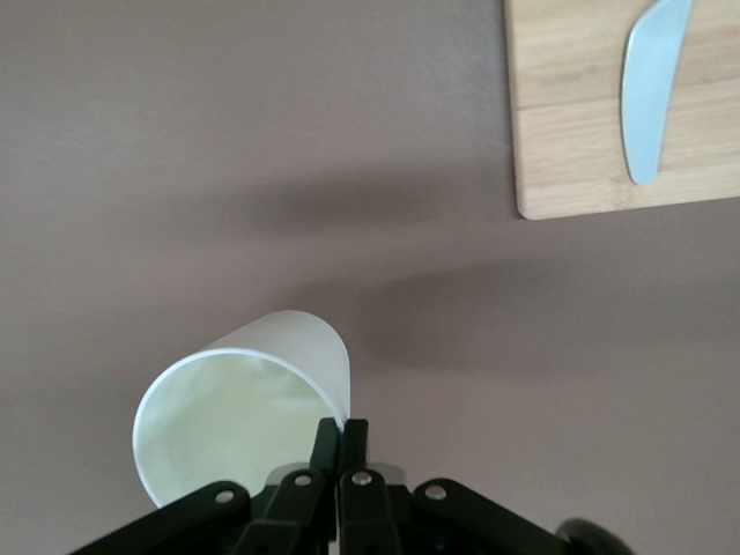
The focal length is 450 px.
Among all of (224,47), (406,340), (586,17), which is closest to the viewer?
(586,17)

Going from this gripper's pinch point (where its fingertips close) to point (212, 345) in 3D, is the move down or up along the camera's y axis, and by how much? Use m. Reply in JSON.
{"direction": "up", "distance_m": 0.035}

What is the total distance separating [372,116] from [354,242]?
0.070 m

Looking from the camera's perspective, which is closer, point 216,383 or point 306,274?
point 216,383

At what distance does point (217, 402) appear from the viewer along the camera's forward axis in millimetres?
208

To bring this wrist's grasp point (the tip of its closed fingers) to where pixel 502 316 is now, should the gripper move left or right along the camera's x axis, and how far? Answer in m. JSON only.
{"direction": "right", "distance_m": 0.087}

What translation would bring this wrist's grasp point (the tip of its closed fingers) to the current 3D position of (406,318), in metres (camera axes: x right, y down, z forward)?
(0.031, -0.036, 0.107)

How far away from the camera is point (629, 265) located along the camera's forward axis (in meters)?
0.244

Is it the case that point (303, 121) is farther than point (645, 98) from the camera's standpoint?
Yes

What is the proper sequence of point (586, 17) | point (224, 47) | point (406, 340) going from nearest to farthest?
1. point (586, 17)
2. point (224, 47)
3. point (406, 340)

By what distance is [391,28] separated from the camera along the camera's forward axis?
0.223m

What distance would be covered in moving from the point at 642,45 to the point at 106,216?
1.000ft

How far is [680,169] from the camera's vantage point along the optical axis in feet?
0.710

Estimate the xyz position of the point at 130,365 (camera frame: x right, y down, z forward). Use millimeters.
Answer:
(-168, 60, 308)

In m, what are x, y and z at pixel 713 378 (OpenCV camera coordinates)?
(0.198, 0.058, 0.257)

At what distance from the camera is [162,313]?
292 millimetres

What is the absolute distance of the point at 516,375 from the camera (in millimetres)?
273

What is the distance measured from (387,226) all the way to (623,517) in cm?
25.0

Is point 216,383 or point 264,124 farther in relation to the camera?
point 264,124

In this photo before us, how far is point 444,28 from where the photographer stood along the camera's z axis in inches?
8.67

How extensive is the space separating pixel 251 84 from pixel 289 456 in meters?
0.193

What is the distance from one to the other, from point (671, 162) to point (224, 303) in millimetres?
259

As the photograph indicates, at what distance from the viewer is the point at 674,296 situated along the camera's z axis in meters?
0.246

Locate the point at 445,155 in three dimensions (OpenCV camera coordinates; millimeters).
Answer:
(39, -66, 239)

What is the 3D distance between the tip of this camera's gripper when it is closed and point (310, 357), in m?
0.033

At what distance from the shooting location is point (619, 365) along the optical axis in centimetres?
26.2

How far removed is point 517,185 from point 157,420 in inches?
7.77
